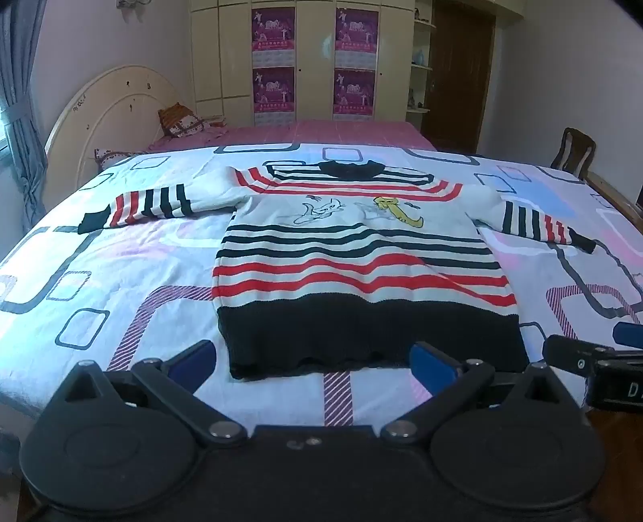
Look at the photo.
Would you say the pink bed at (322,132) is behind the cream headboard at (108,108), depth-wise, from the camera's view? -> yes
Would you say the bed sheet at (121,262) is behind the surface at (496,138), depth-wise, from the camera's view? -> no
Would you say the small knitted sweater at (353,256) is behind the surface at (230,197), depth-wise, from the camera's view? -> no
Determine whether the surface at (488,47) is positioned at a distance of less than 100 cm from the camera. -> no
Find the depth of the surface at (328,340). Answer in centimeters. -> around 28.1 cm
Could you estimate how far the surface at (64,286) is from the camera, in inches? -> around 12.9 in
